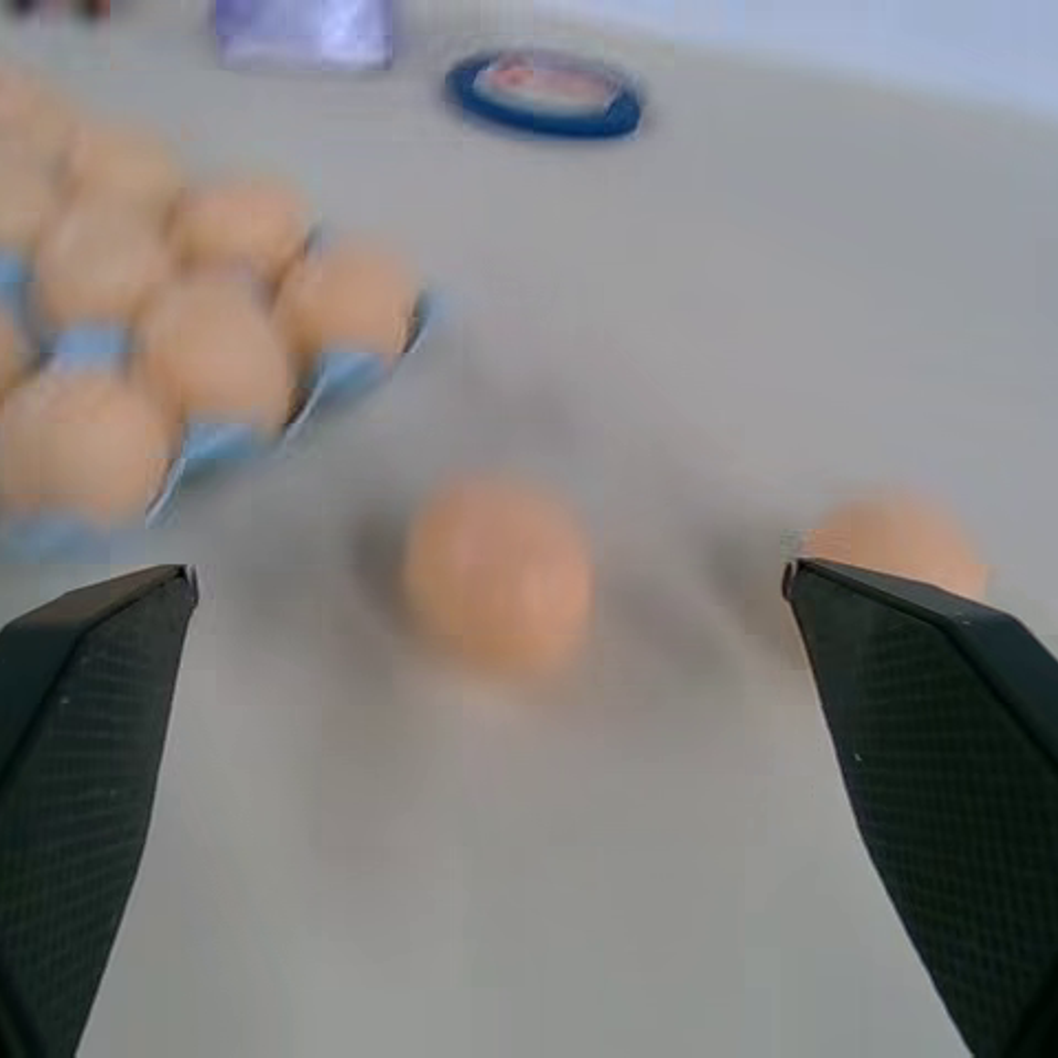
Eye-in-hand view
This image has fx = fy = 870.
The true width of the egg at [499, 578] is 0.04m.
The egg at [499, 578] sits 0.18m from the camera.
